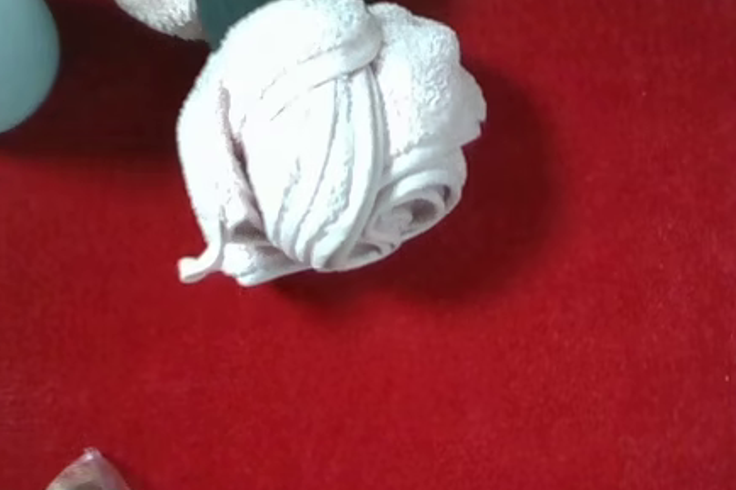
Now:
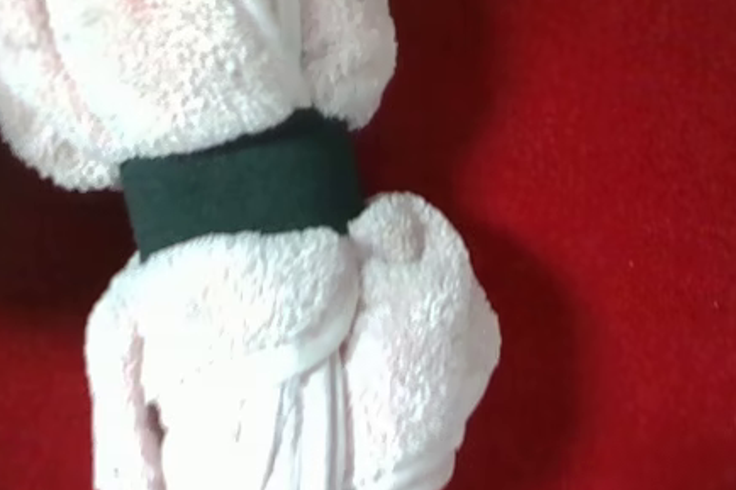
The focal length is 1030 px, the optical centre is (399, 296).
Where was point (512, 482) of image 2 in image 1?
[508, 247]
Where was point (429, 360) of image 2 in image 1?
[436, 74]
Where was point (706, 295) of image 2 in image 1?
[635, 91]
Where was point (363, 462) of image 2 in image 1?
[397, 136]
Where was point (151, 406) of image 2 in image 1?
[237, 141]
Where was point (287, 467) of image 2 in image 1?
[344, 132]
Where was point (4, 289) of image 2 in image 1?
[101, 143]
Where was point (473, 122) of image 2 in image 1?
out of view
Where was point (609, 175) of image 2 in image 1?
[551, 13]
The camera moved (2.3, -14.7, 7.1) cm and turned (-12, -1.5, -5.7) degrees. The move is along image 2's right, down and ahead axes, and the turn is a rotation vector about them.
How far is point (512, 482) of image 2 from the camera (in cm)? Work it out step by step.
Match in image 1: (508, 247)
Lens distortion: small
Without the rotation = (508, 247) rotated by (12, 1.5, 5.7) degrees = (555, 38)
Shift in y = 38 - 482 = -444 px
Pixels from centre = 38 - 296 = -258 px
Depth = (focal length × move down - pixels from centre × move ahead) / shift = (1030 × (-14.7) - (-258) × 7.1) / (-444) = (-15141 - (-1831.8)) / (-444) = -13309.2 / (-444) = 30.0 cm
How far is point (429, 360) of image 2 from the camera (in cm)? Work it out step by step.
Match in image 1: (436, 74)
Lens distortion: small
Without the rotation = (436, 74) rotated by (12, 1.5, 5.7) degrees = (501, -160)
Shift in y = -160 - 360 = -520 px
Pixels from centre = -160 - 296 = -456 px
Depth = (focal length × move down - pixels from centre × move ahead) / shift = (1030 × (-14.7) - (-456) × 7.1) / (-520) = (-15141 - (-3237.6)) / (-520) = -11903.4 / (-520) = 22.9 cm
